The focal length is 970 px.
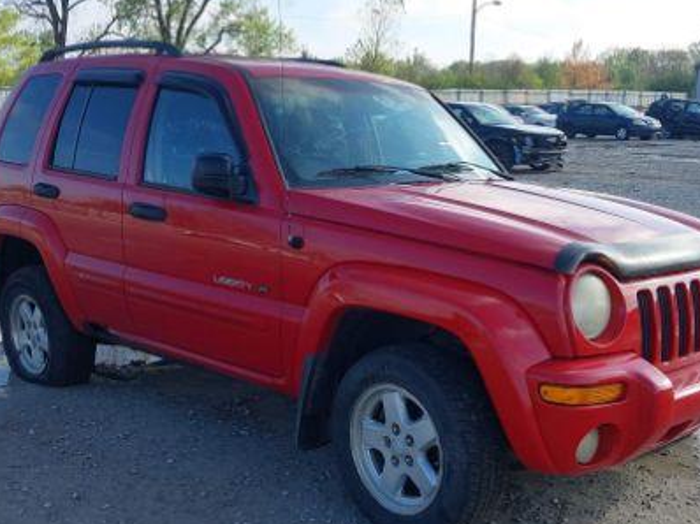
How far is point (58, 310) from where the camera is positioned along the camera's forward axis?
576cm

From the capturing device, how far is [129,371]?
6366 millimetres

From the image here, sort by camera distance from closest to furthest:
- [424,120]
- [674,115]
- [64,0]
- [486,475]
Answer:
[486,475] < [424,120] < [674,115] < [64,0]

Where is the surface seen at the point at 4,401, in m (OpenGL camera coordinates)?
(-2.05, -0.83, -5.73)

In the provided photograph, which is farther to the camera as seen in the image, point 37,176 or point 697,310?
point 37,176

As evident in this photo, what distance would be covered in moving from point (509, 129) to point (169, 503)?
19487 mm

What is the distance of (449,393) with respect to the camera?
3675mm

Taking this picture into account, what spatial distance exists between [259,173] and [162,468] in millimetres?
1534

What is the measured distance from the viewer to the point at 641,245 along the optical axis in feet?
12.6

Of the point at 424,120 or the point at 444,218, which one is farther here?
the point at 424,120

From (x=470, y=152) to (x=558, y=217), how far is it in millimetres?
1313

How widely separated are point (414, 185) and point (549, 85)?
254 ft

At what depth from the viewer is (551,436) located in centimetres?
346

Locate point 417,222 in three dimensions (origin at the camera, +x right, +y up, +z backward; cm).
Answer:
(27, 15, -384)

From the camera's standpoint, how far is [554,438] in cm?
346

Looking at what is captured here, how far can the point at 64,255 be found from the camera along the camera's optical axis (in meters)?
5.49

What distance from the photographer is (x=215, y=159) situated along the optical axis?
432 centimetres

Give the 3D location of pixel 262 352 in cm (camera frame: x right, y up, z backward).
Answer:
(-40, -42, -445)

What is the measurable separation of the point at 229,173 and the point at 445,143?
139 centimetres

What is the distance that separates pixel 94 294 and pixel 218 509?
1633 mm

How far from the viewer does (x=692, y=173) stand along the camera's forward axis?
21685mm

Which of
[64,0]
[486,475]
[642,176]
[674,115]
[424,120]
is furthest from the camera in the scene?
[64,0]

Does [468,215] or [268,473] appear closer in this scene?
[468,215]
